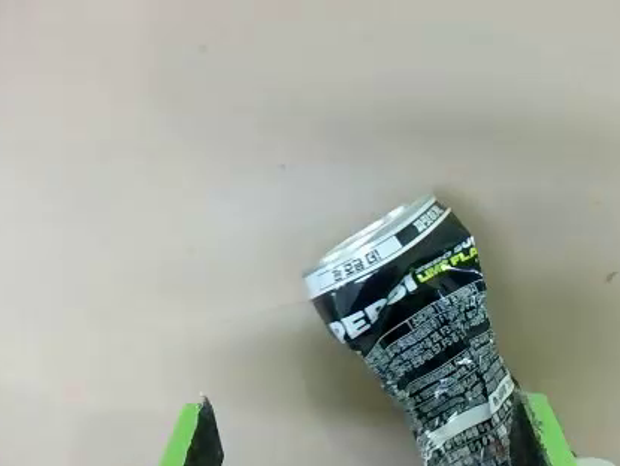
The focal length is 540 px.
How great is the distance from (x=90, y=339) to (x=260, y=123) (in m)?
0.128

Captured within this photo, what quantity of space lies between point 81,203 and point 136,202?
30mm

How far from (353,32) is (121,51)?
105mm

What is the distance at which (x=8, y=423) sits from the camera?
253mm

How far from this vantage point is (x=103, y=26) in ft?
0.757

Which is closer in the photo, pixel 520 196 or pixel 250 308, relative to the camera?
pixel 520 196

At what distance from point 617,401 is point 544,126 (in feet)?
0.399

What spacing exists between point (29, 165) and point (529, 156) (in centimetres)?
22.8

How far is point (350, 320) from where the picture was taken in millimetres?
163

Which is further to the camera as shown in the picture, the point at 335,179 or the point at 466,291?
the point at 335,179

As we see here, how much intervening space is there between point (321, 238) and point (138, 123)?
0.316ft

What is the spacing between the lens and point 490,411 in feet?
0.546

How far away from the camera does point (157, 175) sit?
22.9 cm

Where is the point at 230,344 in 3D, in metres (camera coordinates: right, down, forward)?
(-0.034, 0.047, 0.226)

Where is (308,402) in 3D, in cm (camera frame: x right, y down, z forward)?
(-0.1, 7.2, 22.2)

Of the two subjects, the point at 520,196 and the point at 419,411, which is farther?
the point at 520,196

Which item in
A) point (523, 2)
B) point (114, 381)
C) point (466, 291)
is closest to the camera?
point (466, 291)

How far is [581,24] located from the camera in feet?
0.636

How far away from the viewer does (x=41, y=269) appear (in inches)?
9.54

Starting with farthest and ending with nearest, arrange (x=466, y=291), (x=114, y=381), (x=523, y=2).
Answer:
(x=114, y=381) → (x=523, y=2) → (x=466, y=291)

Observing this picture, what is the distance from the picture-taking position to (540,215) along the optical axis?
0.661 feet

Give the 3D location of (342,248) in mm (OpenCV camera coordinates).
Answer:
(10, 5, 166)

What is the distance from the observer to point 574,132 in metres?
0.197
